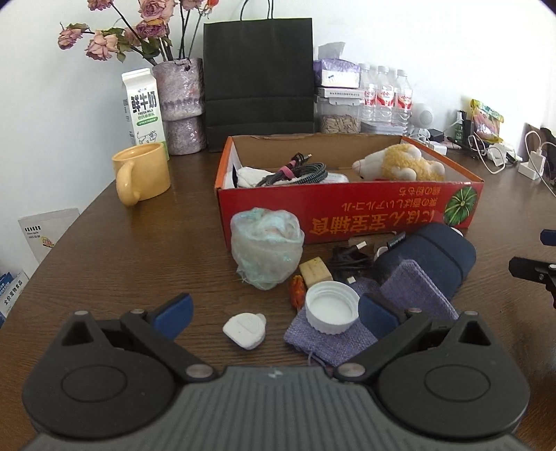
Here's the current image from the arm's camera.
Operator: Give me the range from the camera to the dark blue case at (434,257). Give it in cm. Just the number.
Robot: 19.5
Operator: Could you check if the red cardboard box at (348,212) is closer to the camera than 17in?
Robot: Yes.
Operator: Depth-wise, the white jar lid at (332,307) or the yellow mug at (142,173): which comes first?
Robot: white jar lid
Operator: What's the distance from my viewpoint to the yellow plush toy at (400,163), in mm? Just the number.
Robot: 290
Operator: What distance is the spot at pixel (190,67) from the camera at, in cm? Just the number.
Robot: 48.3
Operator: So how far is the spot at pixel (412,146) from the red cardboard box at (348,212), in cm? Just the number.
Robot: 14.5
